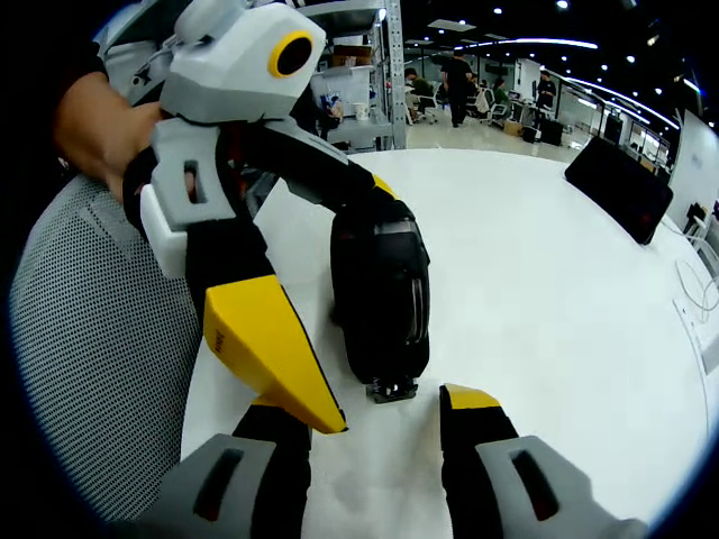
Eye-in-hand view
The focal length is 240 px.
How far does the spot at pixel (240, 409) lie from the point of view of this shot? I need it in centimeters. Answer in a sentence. The camera is separated from the spot at pixel (240, 409) by 12.6 cm.
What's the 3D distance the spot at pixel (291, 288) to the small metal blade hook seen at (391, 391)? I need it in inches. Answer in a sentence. The actual distance between the spot at pixel (291, 288) and the small metal blade hook seen at (391, 391) is close to 4.8 in.
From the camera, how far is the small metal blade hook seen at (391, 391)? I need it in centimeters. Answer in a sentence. From the lens, the small metal blade hook seen at (391, 391) is about 12.2 cm away.
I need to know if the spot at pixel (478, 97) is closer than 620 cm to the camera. yes
